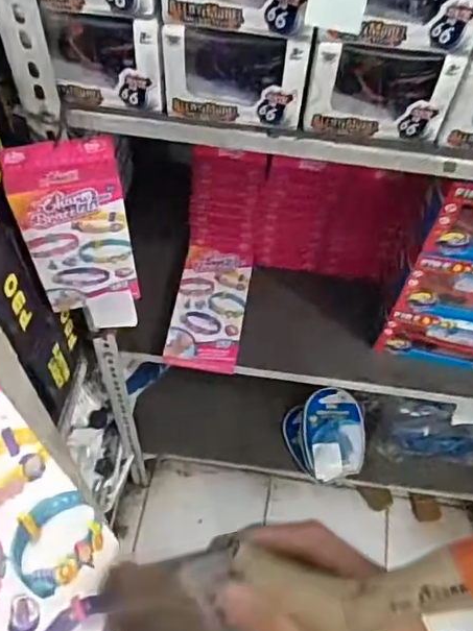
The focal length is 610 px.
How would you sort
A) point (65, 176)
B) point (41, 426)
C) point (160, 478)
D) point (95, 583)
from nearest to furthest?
1. point (95, 583)
2. point (65, 176)
3. point (41, 426)
4. point (160, 478)

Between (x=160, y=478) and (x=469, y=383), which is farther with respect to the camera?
(x=160, y=478)

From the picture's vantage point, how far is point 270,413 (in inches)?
54.80

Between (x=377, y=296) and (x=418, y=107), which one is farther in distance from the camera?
(x=377, y=296)

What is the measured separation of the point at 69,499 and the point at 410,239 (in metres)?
0.692

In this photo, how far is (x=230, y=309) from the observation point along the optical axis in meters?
0.951

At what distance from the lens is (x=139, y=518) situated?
148.2 centimetres

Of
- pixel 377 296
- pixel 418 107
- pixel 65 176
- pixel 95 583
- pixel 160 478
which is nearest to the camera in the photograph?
pixel 95 583

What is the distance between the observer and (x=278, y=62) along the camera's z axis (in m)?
0.502

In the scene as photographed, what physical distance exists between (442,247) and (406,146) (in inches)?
8.62

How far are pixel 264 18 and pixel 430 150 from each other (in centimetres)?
19.3

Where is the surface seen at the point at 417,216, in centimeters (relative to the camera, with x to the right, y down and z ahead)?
(25.2, -13.8, 85.0)

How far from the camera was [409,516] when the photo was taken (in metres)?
1.505

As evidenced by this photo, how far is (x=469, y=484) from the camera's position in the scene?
4.379 ft

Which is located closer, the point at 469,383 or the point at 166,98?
the point at 166,98

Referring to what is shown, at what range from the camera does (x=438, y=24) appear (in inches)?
17.90

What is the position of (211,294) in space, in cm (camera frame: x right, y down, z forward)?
(-4.0, -3.3, 96.3)

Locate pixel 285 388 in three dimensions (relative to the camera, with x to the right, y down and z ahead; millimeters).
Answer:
(110, 164, 1360)

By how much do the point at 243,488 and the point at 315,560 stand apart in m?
1.246

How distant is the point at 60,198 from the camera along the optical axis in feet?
1.981

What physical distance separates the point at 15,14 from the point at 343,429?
103.9 centimetres

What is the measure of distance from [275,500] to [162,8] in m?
1.237

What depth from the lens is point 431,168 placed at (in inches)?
21.83
